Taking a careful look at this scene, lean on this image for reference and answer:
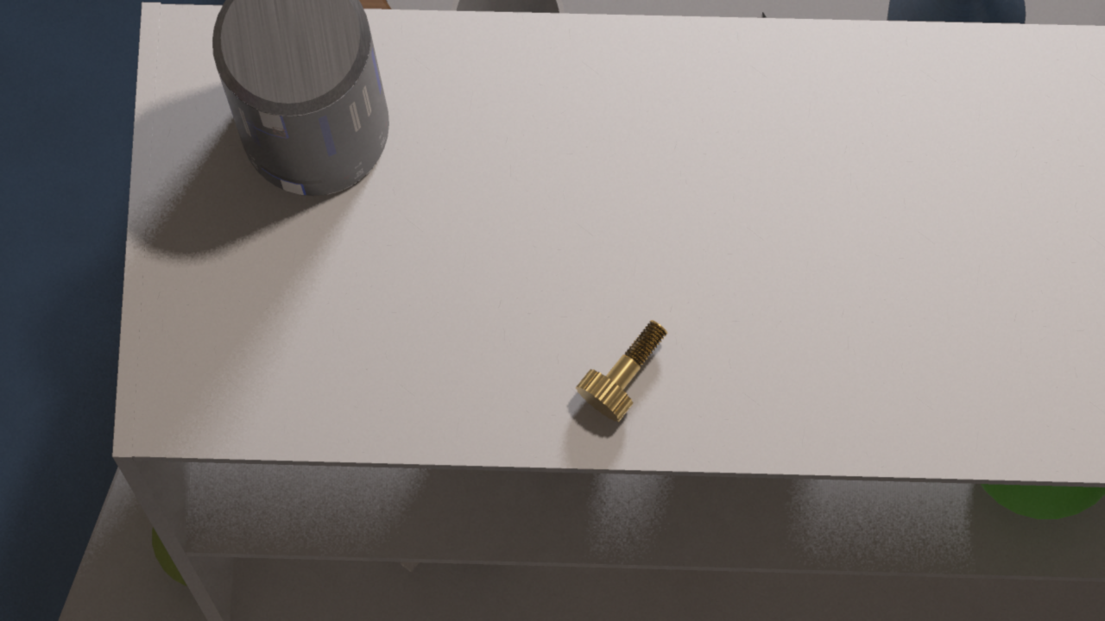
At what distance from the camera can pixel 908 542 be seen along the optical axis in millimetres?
1966

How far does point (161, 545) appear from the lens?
235.0cm

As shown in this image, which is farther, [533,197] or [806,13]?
[806,13]

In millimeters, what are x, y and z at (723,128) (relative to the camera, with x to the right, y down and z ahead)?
(76, -81, 1814)

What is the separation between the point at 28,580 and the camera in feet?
10.280

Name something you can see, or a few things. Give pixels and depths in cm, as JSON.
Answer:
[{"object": "bolt", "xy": [620, 375], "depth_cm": 176.8}]

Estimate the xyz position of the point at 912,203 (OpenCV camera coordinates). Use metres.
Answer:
(0.158, -0.047, 1.803)

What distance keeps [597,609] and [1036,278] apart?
0.453 metres

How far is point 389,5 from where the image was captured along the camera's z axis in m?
2.399

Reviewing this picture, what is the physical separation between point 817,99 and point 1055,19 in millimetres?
680

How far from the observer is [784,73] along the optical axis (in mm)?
1820

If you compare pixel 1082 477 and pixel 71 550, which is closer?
pixel 1082 477

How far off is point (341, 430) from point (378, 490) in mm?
201

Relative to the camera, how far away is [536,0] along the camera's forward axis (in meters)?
2.412

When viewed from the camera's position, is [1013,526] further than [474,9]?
No

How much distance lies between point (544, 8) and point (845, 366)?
67.3cm

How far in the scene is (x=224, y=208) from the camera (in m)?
1.812

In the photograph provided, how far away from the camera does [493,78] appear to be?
1.824 m
